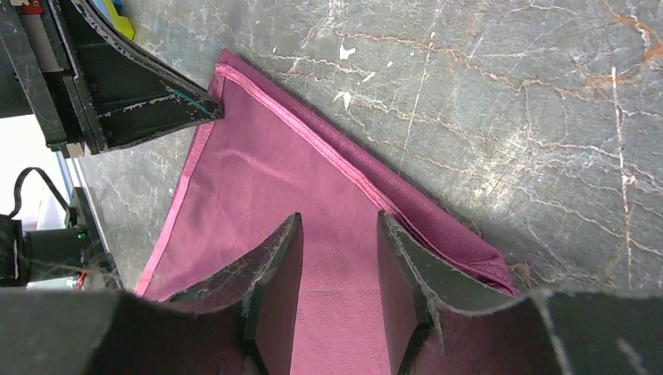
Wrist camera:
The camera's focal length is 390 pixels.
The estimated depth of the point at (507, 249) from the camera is 14.4 cm.
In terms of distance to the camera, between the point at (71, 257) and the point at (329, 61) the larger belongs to the point at (71, 257).
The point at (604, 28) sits 12.1 cm from the camera.
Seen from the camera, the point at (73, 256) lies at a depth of 48.5 cm.
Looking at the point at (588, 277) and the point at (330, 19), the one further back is the point at (330, 19).
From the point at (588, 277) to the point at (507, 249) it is 2.7 cm.
